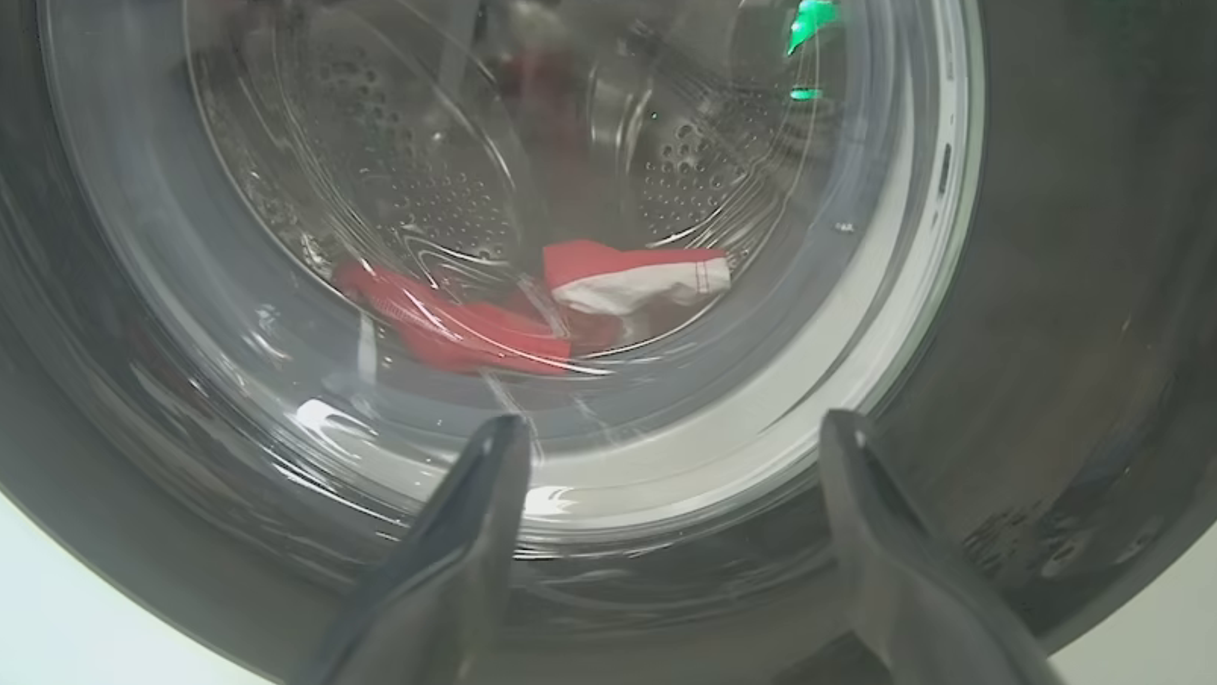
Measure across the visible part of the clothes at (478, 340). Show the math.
True size ≈ 11.2 cm
Edge pixels: (364, 302), (565, 369)
Size in pixels = √((565 - 364)² + (369 - 302)²) = 212 px
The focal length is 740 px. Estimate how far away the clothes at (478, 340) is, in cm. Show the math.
Depth = focal length · true size / size in pixels = 740 · 11.2 / 212 = 39.1 cm
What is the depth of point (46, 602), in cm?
37.4
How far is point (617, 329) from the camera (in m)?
0.41
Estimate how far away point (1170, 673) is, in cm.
70.9
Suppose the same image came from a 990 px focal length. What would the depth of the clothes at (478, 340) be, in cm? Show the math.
Depth = focal length · true size / size in pixels = 990 · 11.2 / 212 = 52.3 cm
